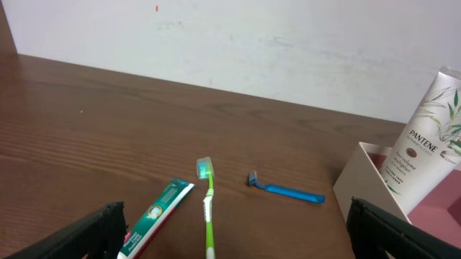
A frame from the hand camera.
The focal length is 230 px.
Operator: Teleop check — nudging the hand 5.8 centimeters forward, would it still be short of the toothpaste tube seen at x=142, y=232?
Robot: yep
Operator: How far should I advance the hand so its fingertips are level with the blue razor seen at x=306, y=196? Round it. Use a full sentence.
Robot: Counting only the direction the gripper points, the blue razor seen at x=306, y=196 is ahead of the jaw tips by 18 centimeters.
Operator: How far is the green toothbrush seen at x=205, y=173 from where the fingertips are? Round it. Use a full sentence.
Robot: From the fingertips, the distance to the green toothbrush seen at x=205, y=173 comes to 24 centimeters.
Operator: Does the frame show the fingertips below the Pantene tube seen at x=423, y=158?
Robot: Yep.
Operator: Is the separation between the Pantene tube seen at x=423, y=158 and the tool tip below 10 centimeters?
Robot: nope
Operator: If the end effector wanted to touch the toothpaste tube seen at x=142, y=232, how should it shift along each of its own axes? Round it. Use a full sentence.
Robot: In the gripper's own frame, the offset from the fingertips to the toothpaste tube seen at x=142, y=232 is 9 centimeters to the left, 12 centimeters down and 9 centimeters forward.
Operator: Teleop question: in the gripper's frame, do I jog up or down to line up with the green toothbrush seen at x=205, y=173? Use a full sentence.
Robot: In the gripper frame, pointing straight at the green toothbrush seen at x=205, y=173 requires the gripper to move down.
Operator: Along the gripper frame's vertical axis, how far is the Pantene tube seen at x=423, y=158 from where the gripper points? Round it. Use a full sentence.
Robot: The TCP, moving up or down in the gripper frame to center on the Pantene tube seen at x=423, y=158, needs to go 5 centimeters down.
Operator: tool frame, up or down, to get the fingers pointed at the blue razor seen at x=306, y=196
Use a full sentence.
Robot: To aim directly at the blue razor seen at x=306, y=196, the end effector must shift, in its own frame, down.
